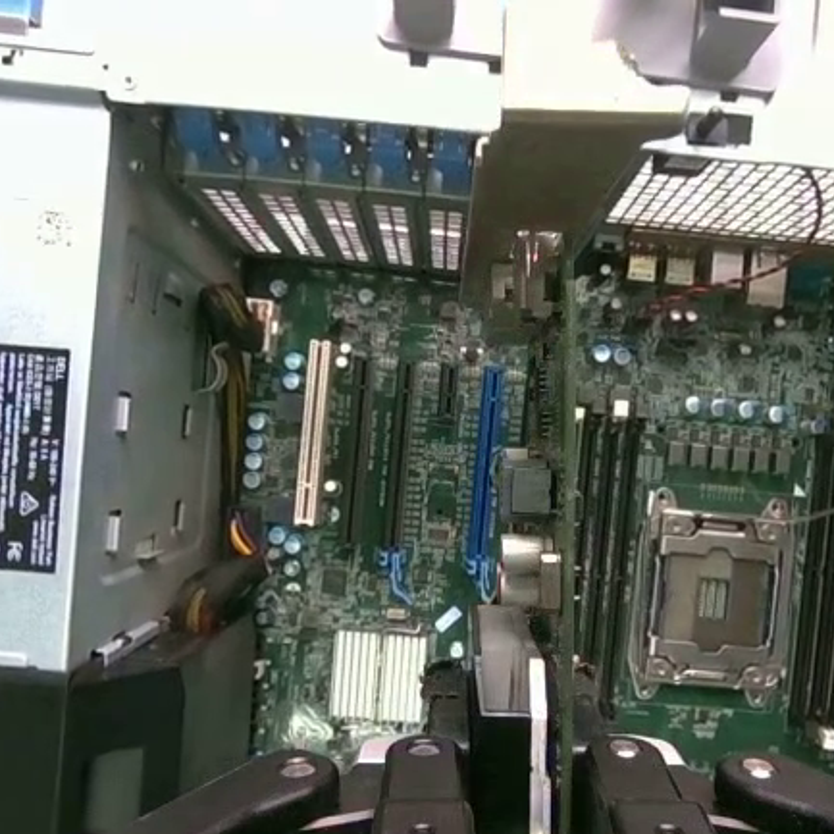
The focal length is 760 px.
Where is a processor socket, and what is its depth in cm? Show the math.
Pixel: (711, 601)
Endpoints: (705, 686), (720, 515)
Size in the image = √((720 - 705)² + (686 - 515)²) = 172 px
Real size ≈ 8.3 cm
Depth = focal length · real size / size in the image = 760 · 8.3 / 172 = 36.7 cm
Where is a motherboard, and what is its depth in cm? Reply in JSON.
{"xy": [742, 443], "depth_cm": 36.6}
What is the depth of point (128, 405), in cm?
24.2
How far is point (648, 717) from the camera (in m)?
0.367
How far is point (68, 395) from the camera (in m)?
0.216
